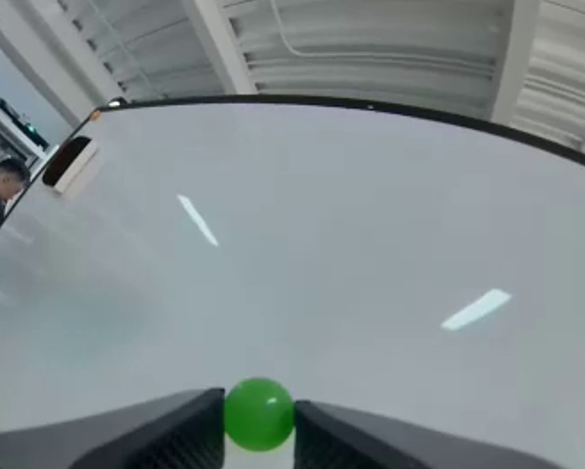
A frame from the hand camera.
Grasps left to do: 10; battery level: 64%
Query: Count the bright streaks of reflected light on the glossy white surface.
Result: Two streaks
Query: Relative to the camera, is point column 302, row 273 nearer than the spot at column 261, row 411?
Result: No
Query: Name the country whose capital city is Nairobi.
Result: Kenya
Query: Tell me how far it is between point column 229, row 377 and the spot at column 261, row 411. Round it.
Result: 0.09 metres
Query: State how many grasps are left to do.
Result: 10 grasps
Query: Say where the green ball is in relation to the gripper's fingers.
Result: The green ball is between the tips of the gripper's two fingers.
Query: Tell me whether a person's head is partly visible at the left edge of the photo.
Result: Yes, part of a person's head is visible at the left edge.
